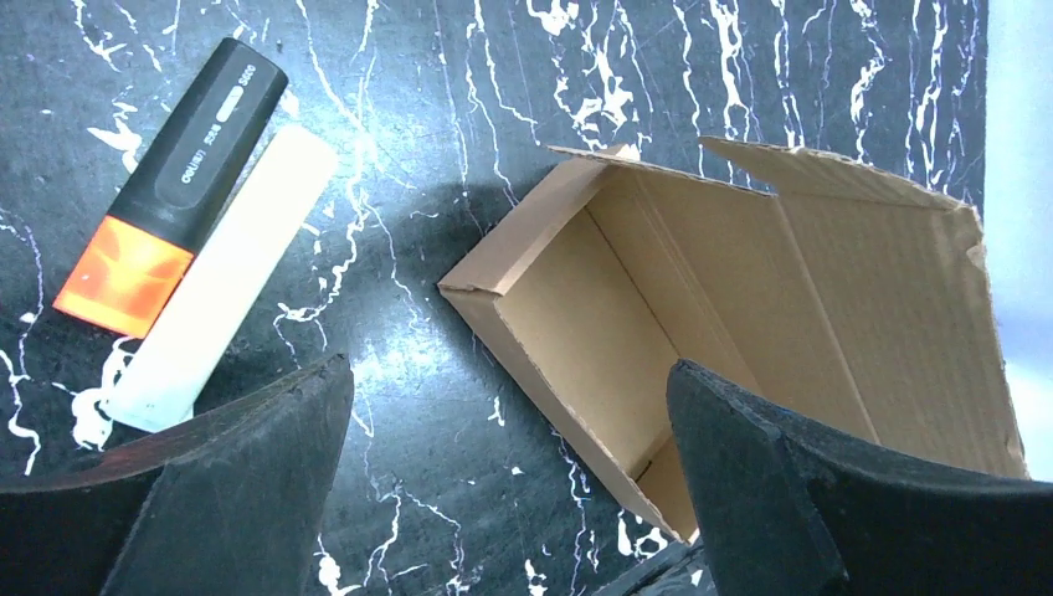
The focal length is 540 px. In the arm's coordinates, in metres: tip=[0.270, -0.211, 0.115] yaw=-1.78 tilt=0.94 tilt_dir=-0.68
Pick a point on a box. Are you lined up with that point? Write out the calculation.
Box: at (883, 294)
Spot straight below the gripper: (388, 328)
Error right in the image ≈ 0.075 m
Error up in the image ≈ 0.021 m
Image right, in the arm's axes = (cos(yaw), sin(yaw)) = (cos(-1.78), sin(-1.78)) = (-0.208, -0.978)
Image up, in the arm's axes = (-sin(yaw), cos(yaw)) = (0.978, -0.208)
Move = error right · image right + error up · image up = 0.075 · (-0.208, -0.978) + 0.021 · (0.978, -0.208) = (0.005, -0.078) m
New position = tip + move = (0.270, -0.211) + (0.005, -0.078) = (0.275, -0.289) m
Distance to move = √(0.005² + (-0.078)²) = 0.078 m
Lined up (within 0.02 m)? 0.078 ≥ 0.02, so no
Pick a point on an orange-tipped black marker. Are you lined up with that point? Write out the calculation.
Orange-tipped black marker: at (148, 241)
Spot straight below the gripper: (388, 328)
Error right in the image ≈ -0.085 m
Error up in the image ≈ 0.035 m
Image right, in the arm's axes = (cos(yaw), sin(yaw)) = (cos(-1.78), sin(-1.78)) = (-0.208, -0.978)
Image up, in the arm's axes = (-sin(yaw), cos(yaw)) = (0.978, -0.208)
Move = error right · image right + error up · image up = -0.085 · (-0.208, -0.978) + 0.035 · (0.978, -0.208) = (0.052, 0.076) m
New position = tip + move = (0.270, -0.211) + (0.052, 0.076) = (0.322, -0.135) m
Distance to move = √(0.052² + 0.076²) = 0.092 m
Lined up (within 0.02 m)? 0.092 ≥ 0.02, so no
